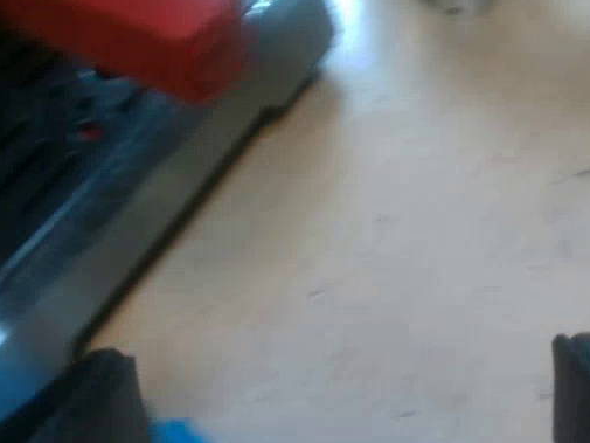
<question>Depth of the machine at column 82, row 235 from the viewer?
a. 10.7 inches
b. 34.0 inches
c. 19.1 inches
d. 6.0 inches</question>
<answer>a</answer>
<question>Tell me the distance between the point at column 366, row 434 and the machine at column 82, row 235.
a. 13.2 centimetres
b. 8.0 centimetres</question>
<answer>a</answer>
